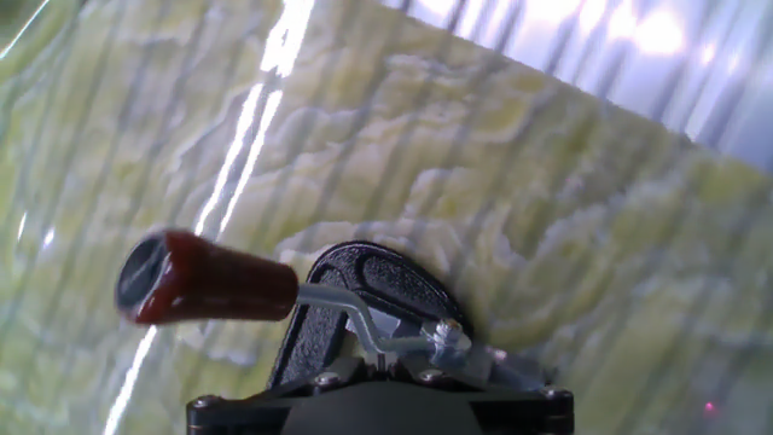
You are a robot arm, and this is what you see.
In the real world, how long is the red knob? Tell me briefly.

The length of the red knob is about 77 millimeters.

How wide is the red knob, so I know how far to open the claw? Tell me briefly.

The red knob measures 35 millimeters across.

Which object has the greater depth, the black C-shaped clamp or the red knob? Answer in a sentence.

Of the two, the black C-shaped clamp and the red knob, the farther is the black C-shaped clamp.

